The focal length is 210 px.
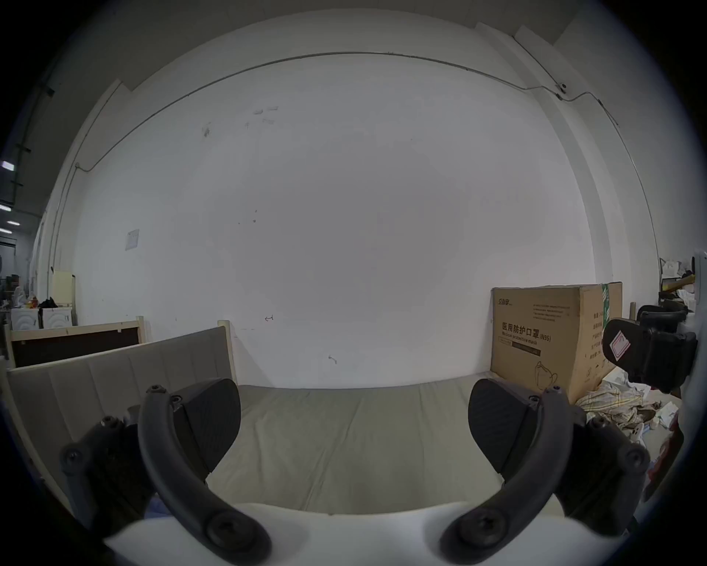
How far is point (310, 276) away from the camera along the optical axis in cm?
104.9

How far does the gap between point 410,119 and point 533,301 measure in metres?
1.298

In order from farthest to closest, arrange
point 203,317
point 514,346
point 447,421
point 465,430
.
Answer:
point 203,317
point 514,346
point 447,421
point 465,430

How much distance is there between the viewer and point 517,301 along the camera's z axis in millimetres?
826

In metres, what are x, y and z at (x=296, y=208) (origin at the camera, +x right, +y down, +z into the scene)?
(-0.310, -0.408, 1.063)

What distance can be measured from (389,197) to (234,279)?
967 millimetres

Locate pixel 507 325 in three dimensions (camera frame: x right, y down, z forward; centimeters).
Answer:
(81.3, 22.0, 90.6)

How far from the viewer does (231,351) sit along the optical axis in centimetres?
101.4

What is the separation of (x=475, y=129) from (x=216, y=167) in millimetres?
1834

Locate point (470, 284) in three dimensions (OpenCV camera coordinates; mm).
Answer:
(642, 3, 1046)

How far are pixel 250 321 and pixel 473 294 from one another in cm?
123.8

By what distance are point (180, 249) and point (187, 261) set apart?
0.405 ft

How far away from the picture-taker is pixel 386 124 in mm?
1076

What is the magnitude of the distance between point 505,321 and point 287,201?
1.353 m

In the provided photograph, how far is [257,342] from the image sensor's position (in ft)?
3.403

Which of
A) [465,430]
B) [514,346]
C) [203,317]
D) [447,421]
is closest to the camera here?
[465,430]

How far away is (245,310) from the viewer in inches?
41.09

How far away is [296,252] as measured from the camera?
1054 mm

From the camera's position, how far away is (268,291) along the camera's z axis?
1048 millimetres

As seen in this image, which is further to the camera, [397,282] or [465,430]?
[397,282]

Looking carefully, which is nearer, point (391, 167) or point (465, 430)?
point (465, 430)

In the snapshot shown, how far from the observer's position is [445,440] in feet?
1.701

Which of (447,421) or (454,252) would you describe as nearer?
(447,421)
